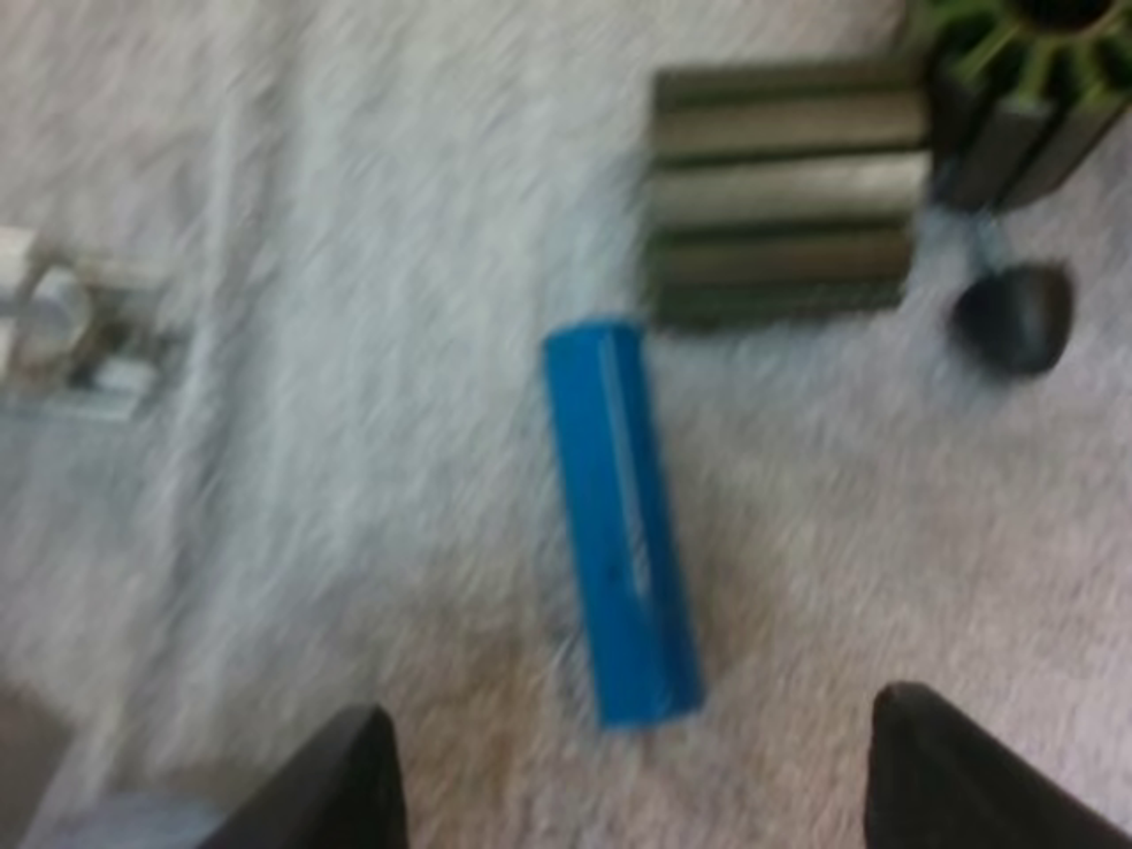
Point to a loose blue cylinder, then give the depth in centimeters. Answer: (619, 520), 17.3 cm
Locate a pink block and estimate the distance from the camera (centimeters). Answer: No pink block in view, so I can't say.
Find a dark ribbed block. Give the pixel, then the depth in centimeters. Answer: (787, 197), 16.0 cm
